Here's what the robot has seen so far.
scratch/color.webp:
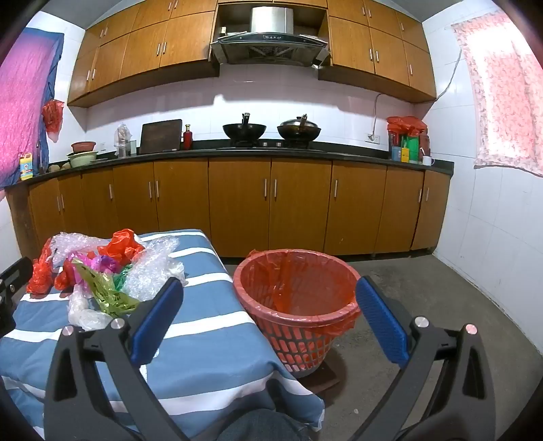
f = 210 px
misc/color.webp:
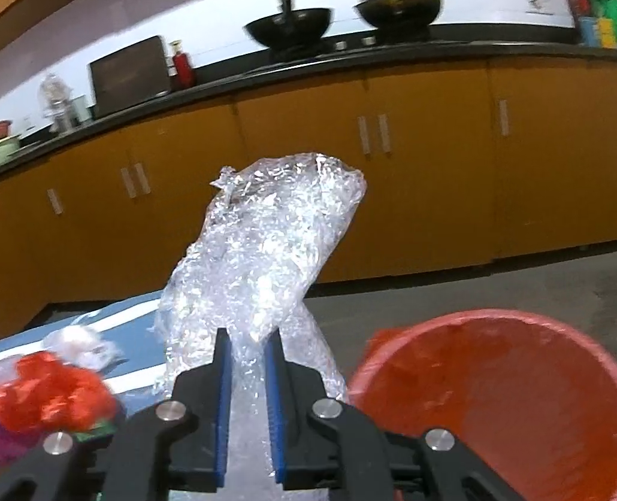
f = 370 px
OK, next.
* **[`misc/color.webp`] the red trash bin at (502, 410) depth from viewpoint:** 37 centimeters
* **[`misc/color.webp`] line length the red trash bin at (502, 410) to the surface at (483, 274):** 95 centimeters
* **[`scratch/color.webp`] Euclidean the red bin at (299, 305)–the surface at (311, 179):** 87 centimeters
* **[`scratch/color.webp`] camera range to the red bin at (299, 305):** 57 centimeters
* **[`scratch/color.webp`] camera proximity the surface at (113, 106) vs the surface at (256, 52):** the surface at (256, 52)
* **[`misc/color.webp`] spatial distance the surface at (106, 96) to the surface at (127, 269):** 86 centimeters
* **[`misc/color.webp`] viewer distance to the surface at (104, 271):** 130 centimeters
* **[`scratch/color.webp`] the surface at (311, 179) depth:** 125 centimeters
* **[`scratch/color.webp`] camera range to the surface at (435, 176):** 124 centimeters
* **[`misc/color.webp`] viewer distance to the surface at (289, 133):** 102 centimeters
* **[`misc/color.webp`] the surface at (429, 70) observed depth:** 91 centimeters
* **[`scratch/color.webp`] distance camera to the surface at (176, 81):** 146 centimeters
